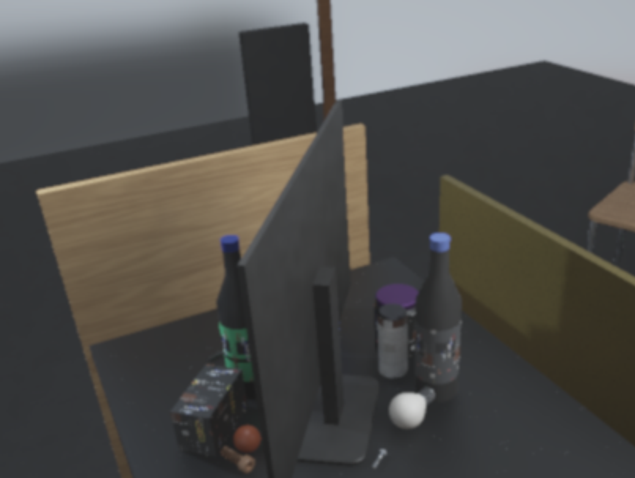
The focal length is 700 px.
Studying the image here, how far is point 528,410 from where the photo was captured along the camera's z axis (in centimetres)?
115.2

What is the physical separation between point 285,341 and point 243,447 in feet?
0.980

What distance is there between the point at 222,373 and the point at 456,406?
0.404 metres

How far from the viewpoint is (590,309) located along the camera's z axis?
1.285m

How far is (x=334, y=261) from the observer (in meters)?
1.209

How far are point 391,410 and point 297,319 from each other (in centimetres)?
29.0

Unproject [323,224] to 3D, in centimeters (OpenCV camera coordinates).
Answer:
(1.0, -2.2, 110.5)

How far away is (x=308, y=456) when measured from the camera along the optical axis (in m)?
1.080

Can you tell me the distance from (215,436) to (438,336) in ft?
1.296

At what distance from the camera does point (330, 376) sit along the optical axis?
3.600 feet

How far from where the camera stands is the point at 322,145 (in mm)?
1076

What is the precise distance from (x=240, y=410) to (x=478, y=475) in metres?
0.413

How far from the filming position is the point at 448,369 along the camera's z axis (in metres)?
1.161

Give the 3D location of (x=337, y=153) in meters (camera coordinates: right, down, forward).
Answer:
(0.035, -0.145, 1.210)

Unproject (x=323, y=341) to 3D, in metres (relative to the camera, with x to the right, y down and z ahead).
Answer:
(0.010, 0.158, 1.069)

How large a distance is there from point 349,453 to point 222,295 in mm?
329

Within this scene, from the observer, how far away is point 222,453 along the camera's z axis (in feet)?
3.591

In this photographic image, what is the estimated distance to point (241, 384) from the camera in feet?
3.882
